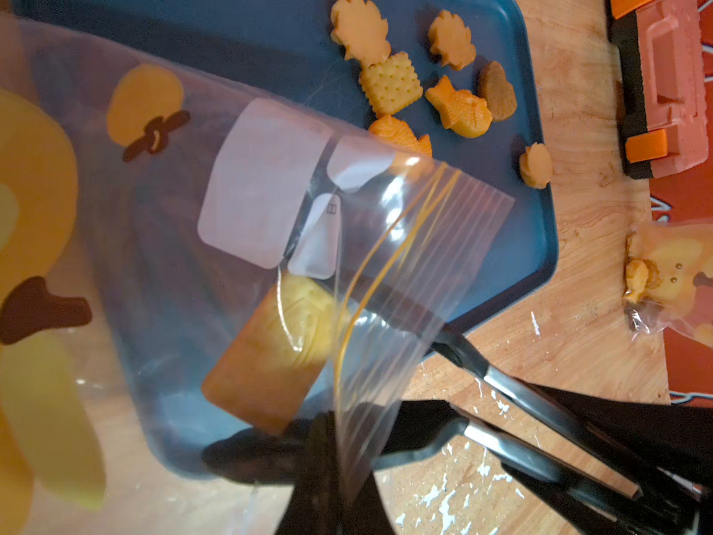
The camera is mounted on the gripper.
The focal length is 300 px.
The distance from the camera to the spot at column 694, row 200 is 548 mm.
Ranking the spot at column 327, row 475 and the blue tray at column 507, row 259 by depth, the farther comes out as the blue tray at column 507, row 259.
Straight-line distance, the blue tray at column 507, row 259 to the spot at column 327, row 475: 276 mm.
